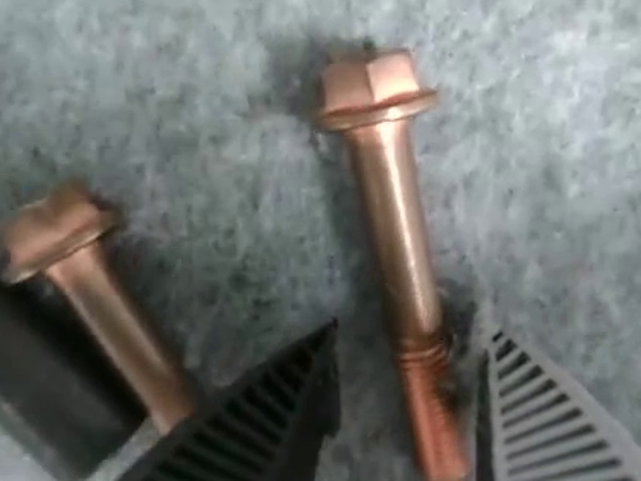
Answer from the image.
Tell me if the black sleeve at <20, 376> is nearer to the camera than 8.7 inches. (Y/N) Y.
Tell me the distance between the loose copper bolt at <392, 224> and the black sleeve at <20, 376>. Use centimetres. 6.2 centimetres.
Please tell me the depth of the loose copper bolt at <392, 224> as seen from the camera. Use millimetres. 106 millimetres.
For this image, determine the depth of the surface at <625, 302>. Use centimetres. 11.4 centimetres.
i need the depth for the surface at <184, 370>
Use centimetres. 11.8 centimetres.
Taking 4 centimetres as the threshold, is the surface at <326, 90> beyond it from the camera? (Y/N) Y.
